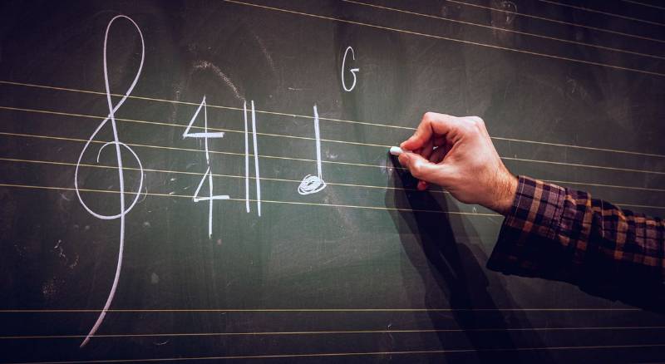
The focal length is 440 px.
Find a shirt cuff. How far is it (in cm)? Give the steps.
Position in the image: (530, 231)
Endpoints: (519, 274), (544, 182)
Apparent size = √((544 − 519)² + (274 − 182)²) = 95 px
Physical size ≈ 10.0 cm
Distance = focal length × physical size ÷ apparent size = 440 × 10.0 ÷ 95 = 46.3 cm
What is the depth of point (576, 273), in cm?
46.9
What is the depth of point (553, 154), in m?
0.552
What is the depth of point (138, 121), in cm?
43.8
